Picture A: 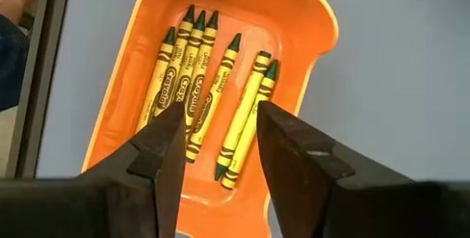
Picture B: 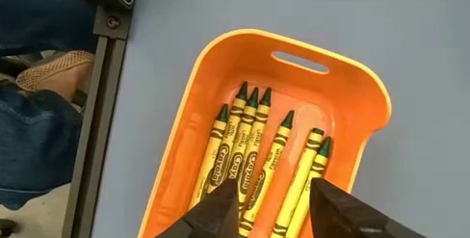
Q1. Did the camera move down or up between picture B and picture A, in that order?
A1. down

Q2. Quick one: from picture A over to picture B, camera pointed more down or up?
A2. up

